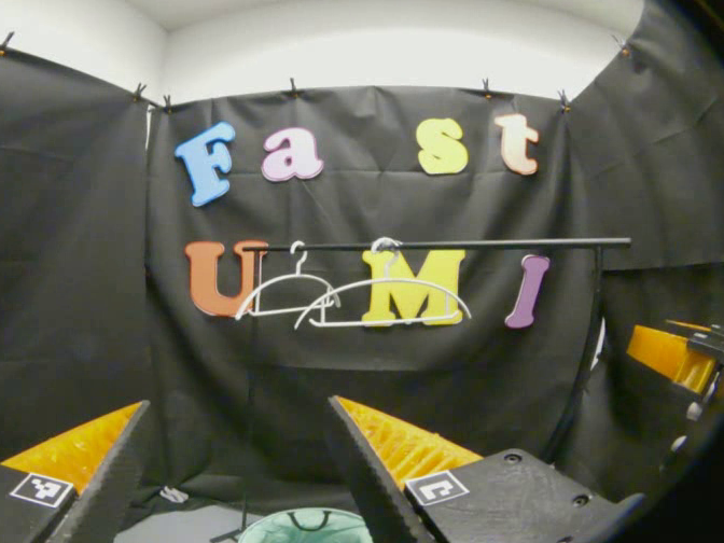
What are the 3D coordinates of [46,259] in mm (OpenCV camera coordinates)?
(-815, -28, 625)

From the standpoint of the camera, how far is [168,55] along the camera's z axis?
1436 mm

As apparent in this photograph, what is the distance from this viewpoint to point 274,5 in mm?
1412

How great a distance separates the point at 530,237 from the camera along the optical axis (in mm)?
1013

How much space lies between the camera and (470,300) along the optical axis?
3.446 ft

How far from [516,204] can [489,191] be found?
0.342 ft

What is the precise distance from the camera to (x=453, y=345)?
1.040m

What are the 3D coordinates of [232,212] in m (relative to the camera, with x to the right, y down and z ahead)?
(-0.424, -0.223, 1.066)

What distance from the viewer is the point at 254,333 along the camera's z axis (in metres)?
1.034

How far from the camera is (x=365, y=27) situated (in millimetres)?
1358

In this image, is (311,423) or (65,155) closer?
(65,155)

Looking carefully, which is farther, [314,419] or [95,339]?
[314,419]

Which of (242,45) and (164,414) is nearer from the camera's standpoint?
(164,414)

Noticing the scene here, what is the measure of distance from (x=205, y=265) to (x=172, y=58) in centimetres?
154.7

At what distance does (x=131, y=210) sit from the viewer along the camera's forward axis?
0.952 metres

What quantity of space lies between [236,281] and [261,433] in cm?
62.6

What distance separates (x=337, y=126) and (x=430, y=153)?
331 mm
